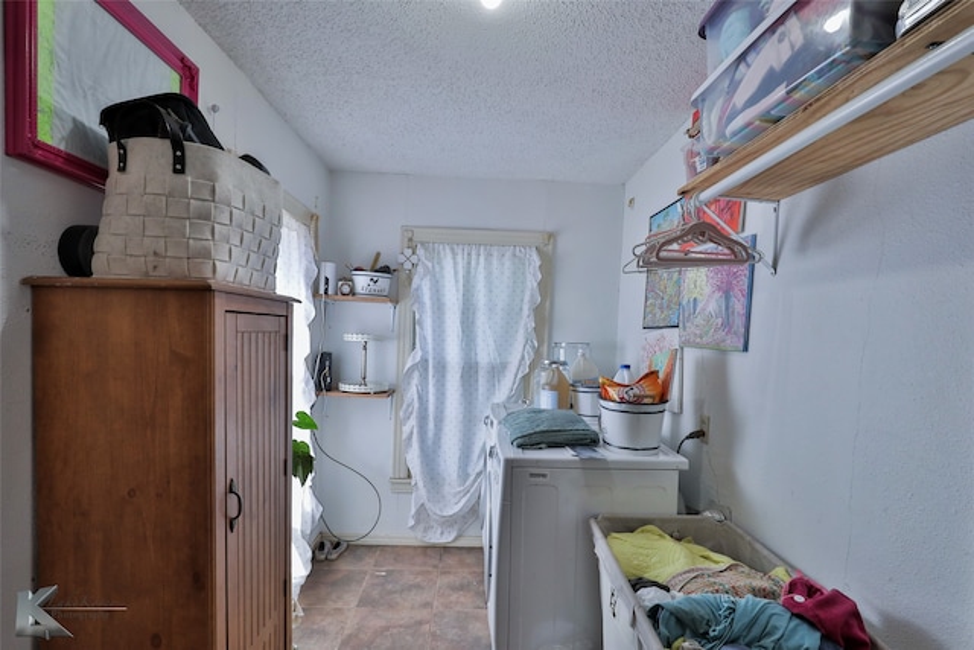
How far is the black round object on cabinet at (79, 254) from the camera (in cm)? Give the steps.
Opposite edges: (77, 224), (77, 277)
Real size ≈ 11.8 cm
Size in the image = 277 − 224 = 53 px
Focal length ≈ 420 px
Distance from the camera = focal length × real size / size in the image = 420 × 11.8 / 53 = 93.5 cm
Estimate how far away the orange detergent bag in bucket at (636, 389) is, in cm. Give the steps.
Opposite edges: (599, 394), (662, 386)
Real size ≈ 24.0 cm
Size in the image = √((662 − 599)² + (394 − 386)²) = 64 px
Distance from the camera = focal length × real size / size in the image = 420 × 24.0 / 64 = 157.5 cm
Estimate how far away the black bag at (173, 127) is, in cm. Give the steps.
Opposite edges: (117, 169), (269, 171)
Real size ≈ 33.7 cm
Size in the image = √((269 − 117)² + (171 − 169)²) = 152 px
Distance from the camera = focal length × real size / size in the image = 420 × 33.7 / 152 = 93.1 cm
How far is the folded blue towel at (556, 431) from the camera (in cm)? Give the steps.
Opposite edges: (506, 434), (595, 430)
Real size ≈ 35.2 cm
Size in the image = √((595 − 506)² + (434 − 430)²) = 89 px
Distance from the camera = focal length × real size / size in the image = 420 × 35.2 / 89 = 166.1 cm
